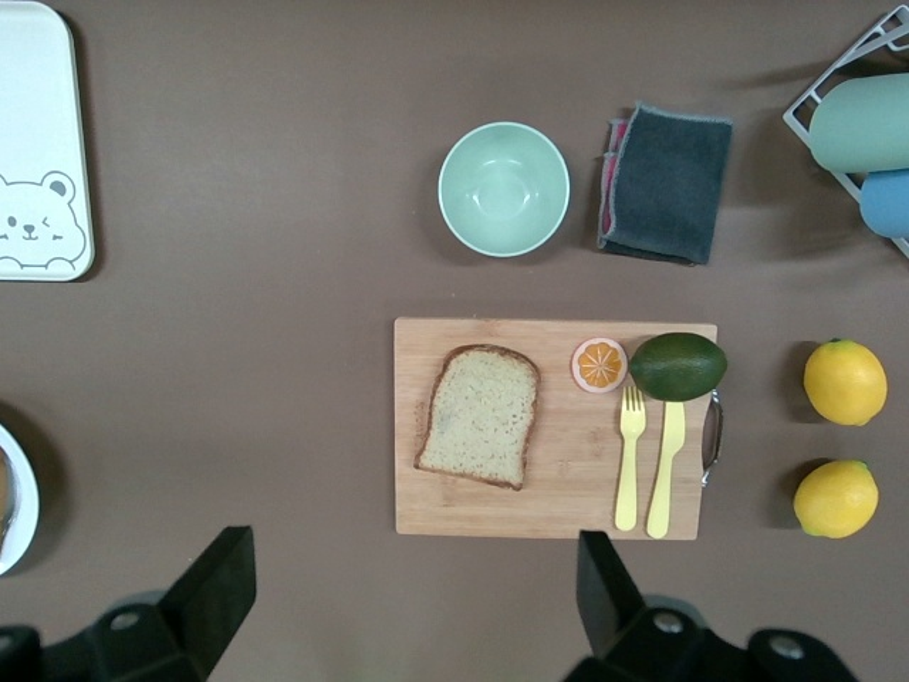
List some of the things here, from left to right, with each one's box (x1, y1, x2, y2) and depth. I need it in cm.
- white bear tray: [0, 1, 94, 281]; 57.4 cm
- wooden cutting board: [393, 318, 717, 540]; 58.8 cm
- bread slice: [415, 344, 540, 490]; 57.9 cm
- mint green bowl: [439, 122, 570, 257]; 54.4 cm
- orange slice: [571, 338, 628, 394]; 56.7 cm
- dark folded cloth: [598, 104, 733, 264]; 53.5 cm
- yellow fork: [615, 385, 646, 531]; 57.1 cm
- green avocado: [629, 332, 727, 402]; 51.1 cm
- yellow knife: [646, 402, 686, 538]; 57.8 cm
- yellow lemon: [794, 460, 879, 538]; 54.0 cm
- yellow lemon: [804, 340, 888, 426]; 52.6 cm

